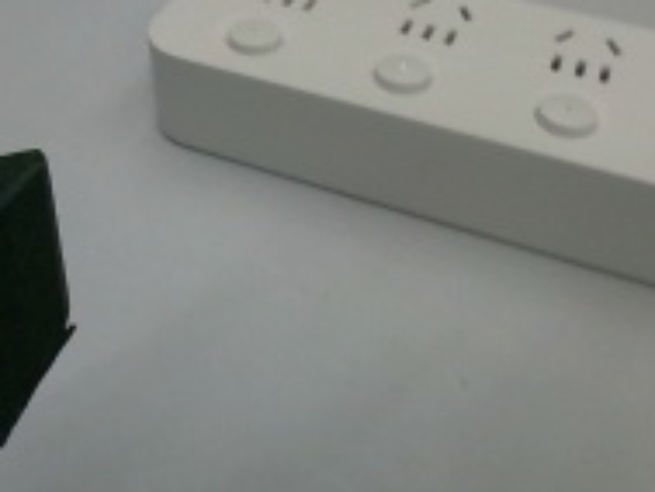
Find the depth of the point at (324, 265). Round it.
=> 19 cm or so.
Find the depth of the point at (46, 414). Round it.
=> 16 cm or so.
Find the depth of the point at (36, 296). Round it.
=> 9 cm or so.
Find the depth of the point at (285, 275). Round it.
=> 19 cm or so.
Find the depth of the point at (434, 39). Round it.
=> 20 cm or so.
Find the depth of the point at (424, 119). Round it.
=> 18 cm or so.
